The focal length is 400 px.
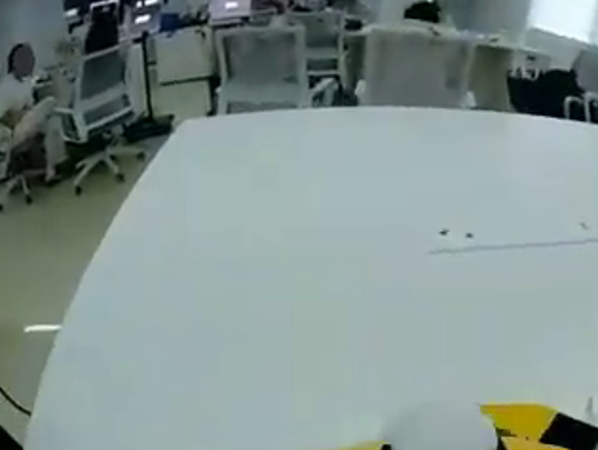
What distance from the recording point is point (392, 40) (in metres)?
1.73

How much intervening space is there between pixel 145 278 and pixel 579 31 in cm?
402.8

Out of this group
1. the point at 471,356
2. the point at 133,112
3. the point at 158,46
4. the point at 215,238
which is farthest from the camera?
the point at 158,46

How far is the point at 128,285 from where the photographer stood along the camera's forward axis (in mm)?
452

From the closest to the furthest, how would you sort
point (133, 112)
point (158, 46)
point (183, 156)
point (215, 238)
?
point (215, 238), point (183, 156), point (133, 112), point (158, 46)

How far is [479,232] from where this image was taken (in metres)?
0.48

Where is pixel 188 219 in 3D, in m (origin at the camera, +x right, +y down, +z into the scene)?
(-0.160, -0.011, 0.564)

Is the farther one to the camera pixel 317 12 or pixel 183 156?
pixel 317 12

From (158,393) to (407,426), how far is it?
0.29 m

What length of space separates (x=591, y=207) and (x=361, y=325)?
464mm

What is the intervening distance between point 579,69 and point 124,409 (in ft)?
10.36

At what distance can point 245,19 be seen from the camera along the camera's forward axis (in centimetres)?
296.3

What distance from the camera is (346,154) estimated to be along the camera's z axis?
71.6cm

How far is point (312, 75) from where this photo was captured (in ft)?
8.91

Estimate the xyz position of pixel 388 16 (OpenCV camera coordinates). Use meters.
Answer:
(1.011, -2.916, 4.973)

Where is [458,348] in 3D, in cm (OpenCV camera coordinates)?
(14.2, 11.2, 33.2)

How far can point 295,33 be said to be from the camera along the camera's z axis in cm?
166.6

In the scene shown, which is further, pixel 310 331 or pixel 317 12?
pixel 317 12

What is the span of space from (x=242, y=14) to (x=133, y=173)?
57.43 inches

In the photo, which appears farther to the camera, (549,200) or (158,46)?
(158,46)

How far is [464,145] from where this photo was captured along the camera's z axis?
2.462 ft

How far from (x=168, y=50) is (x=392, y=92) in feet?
13.06

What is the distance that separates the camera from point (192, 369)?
344 mm
